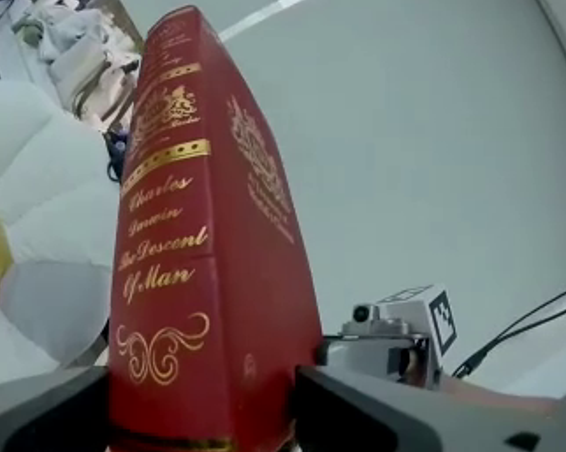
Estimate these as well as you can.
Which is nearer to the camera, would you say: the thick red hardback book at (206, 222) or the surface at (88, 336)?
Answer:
The thick red hardback book at (206, 222) sits closer.
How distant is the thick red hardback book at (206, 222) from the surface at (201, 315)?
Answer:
Roughly 2.7cm.
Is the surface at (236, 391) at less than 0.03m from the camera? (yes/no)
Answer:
No
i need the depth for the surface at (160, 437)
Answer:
The camera is 5.2cm from the surface at (160, 437).
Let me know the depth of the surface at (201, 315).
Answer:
6.5cm from the camera.
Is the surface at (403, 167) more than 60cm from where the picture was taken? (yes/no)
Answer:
Yes
